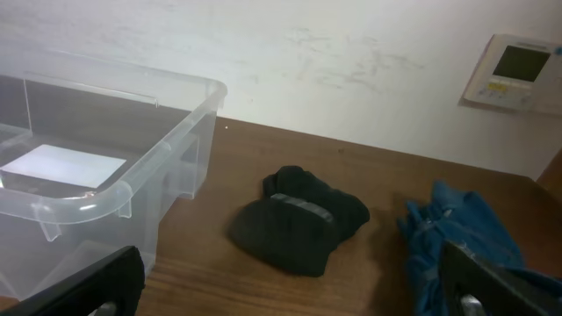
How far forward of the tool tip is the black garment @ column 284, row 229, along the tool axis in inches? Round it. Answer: 7
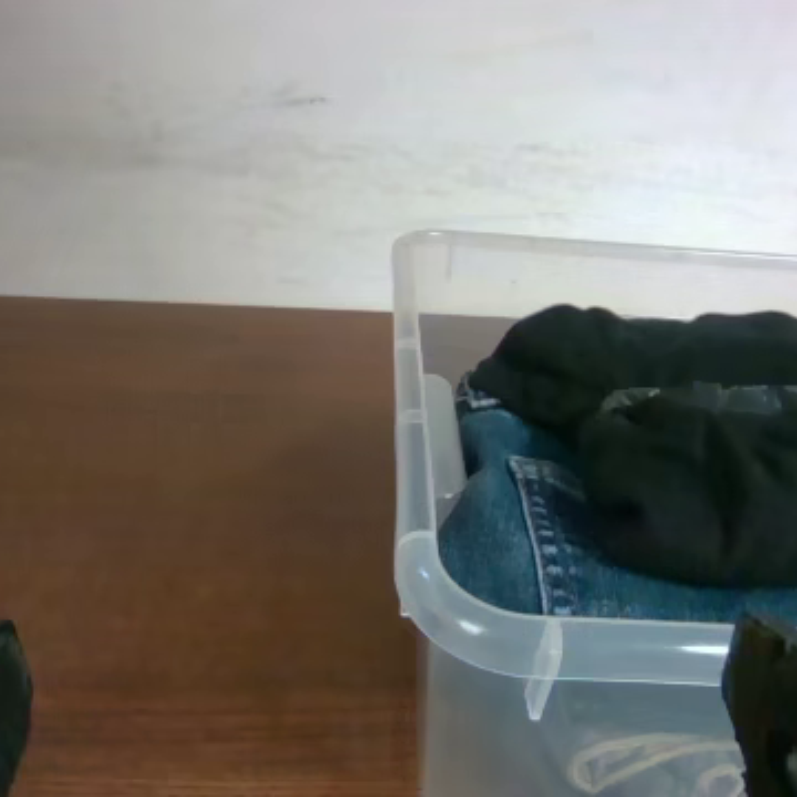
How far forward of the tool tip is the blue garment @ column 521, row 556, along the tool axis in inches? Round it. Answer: 4
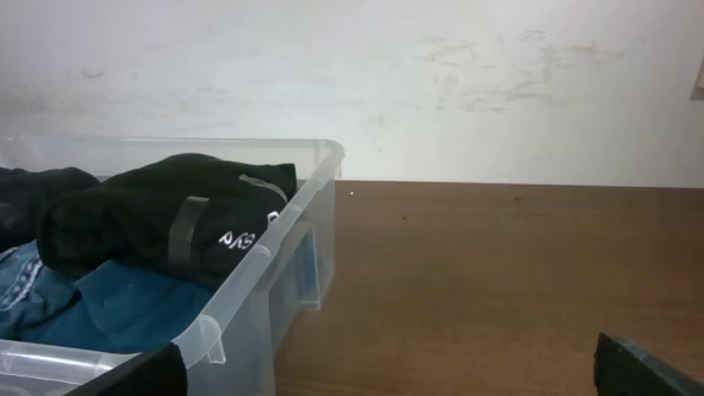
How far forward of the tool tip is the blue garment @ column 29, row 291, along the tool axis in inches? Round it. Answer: 5
